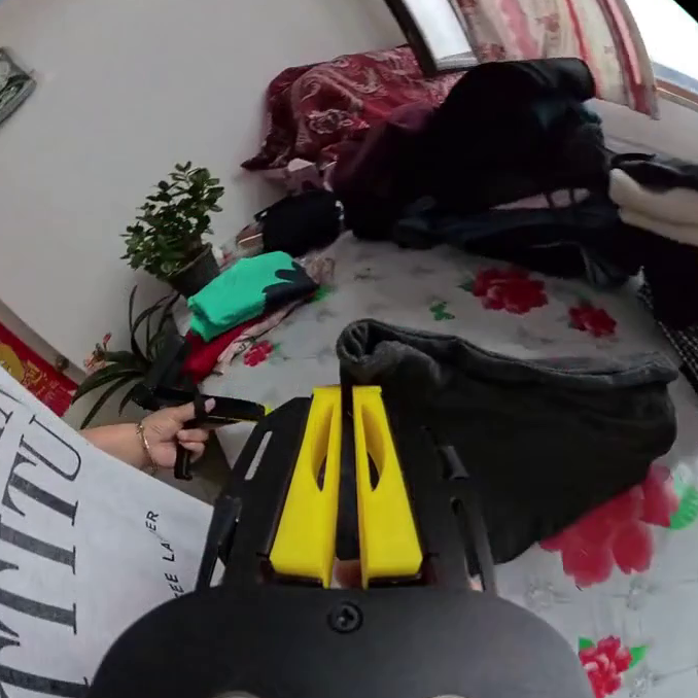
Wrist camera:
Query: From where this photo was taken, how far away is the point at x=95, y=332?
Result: roughly 1002 millimeters
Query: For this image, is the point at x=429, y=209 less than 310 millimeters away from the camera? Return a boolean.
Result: false
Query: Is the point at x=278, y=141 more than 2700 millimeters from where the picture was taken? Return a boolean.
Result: false
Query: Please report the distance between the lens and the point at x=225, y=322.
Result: roughly 567 millimeters
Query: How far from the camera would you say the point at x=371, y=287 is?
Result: roughly 605 millimeters
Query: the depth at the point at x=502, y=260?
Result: roughly 515 millimeters
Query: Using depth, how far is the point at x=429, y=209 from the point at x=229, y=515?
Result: roughly 617 millimeters
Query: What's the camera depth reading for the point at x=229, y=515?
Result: roughly 62 millimeters
